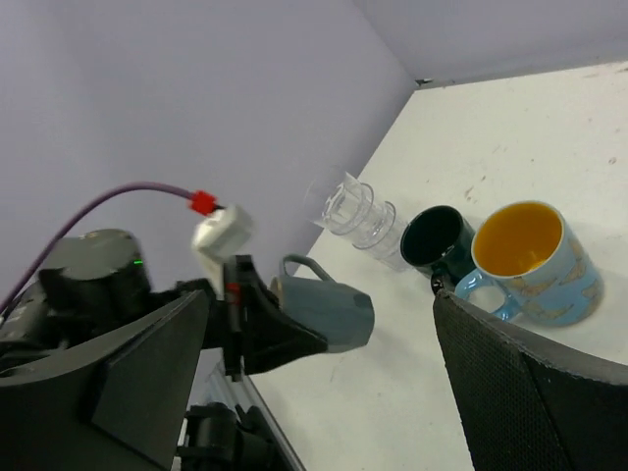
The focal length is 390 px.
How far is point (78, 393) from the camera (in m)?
0.070
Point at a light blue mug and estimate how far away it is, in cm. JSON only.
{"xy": [526, 250], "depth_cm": 39.2}
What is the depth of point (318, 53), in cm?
77.7
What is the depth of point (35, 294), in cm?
31.8
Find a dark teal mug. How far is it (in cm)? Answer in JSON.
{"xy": [330, 308], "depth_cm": 39.3}
